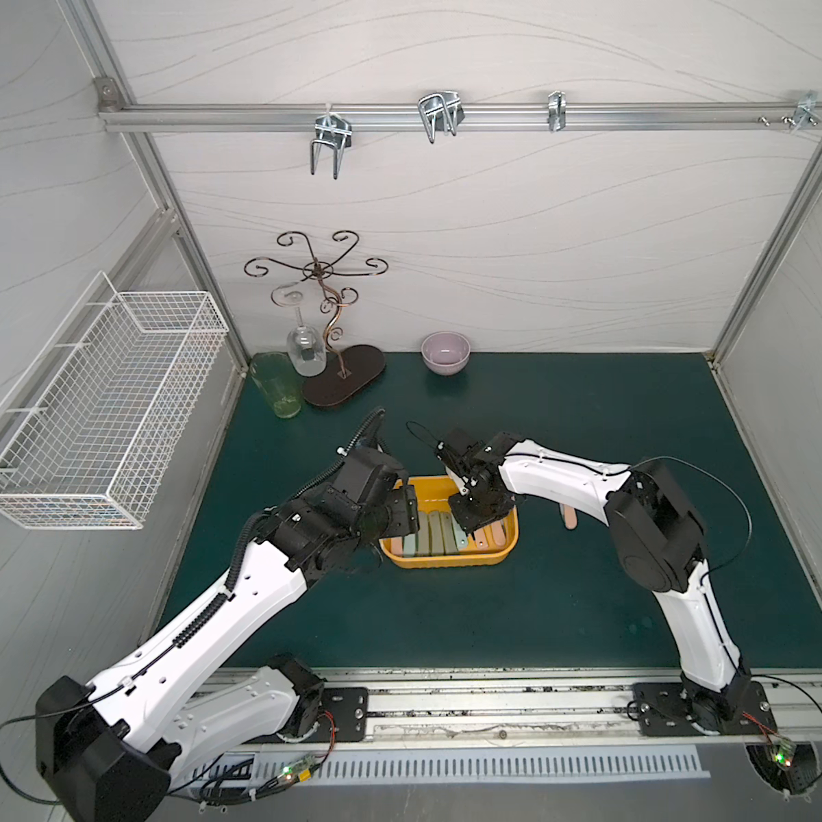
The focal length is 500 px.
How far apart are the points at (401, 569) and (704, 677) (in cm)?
49.1
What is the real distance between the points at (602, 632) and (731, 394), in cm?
71.8
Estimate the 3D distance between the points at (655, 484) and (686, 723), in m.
0.44
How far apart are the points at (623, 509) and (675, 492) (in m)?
0.09
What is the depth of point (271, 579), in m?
0.48
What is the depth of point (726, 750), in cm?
72.6
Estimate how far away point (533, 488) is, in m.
0.65
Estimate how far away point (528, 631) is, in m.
0.83
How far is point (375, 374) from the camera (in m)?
1.19
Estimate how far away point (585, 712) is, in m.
0.77
